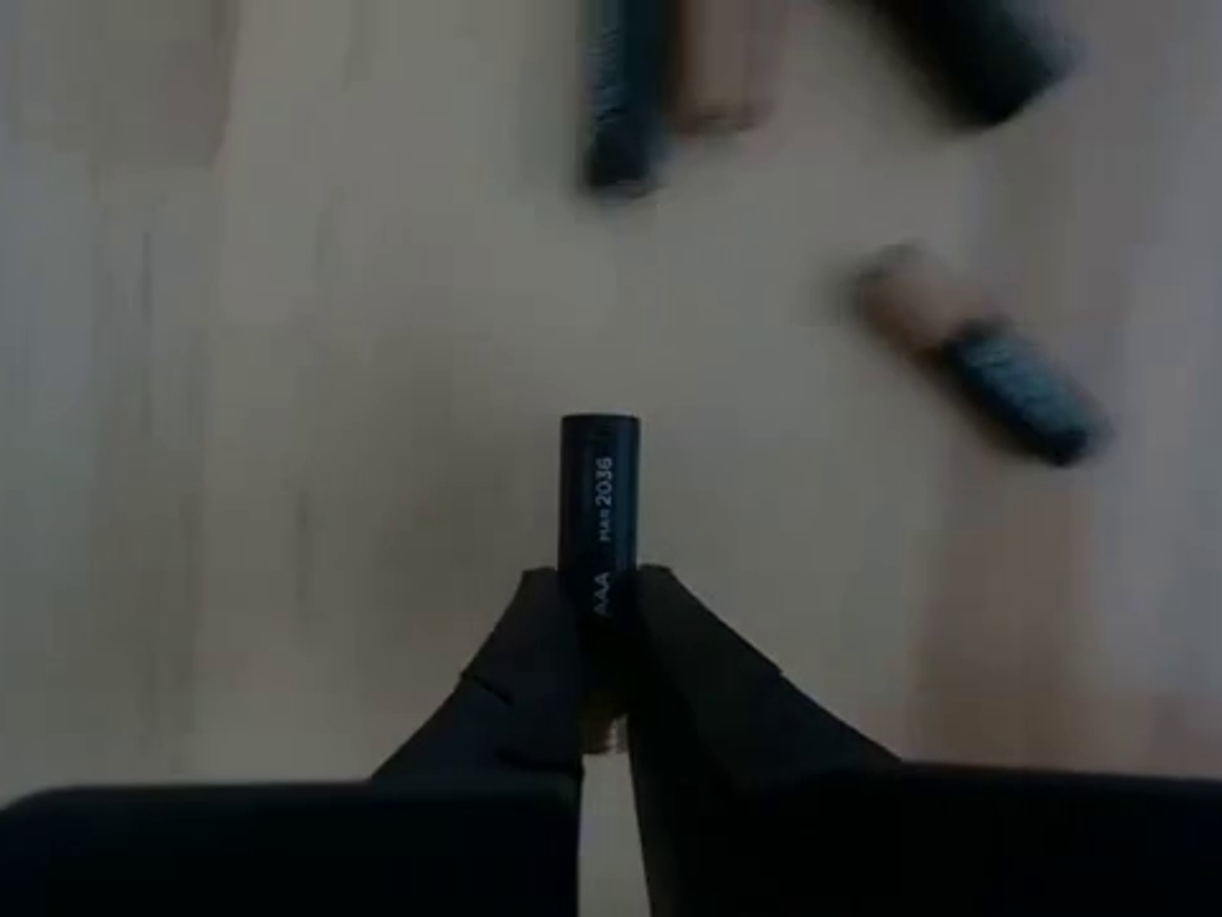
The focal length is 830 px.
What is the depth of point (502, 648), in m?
0.08
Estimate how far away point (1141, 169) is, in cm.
12.8
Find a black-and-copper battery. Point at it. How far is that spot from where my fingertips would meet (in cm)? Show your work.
Where the fingertips would meet: at (578, 602), depth ≈ 10.9 cm
Black-and-copper battery: at (927, 309), depth ≈ 12.0 cm
Ahead = object depth - fingertip depth = 12.0 - 10.9 = 1.1 cm
Right of the fingertips ≈ 5.2 cm
Down from the fingertips ≈ -4.1 cm
Distance = √(ahead² + right² + down²) = √(1.1² + 5.2² + (-4.1)²) = 6.7 cm
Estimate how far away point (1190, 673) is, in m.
0.14
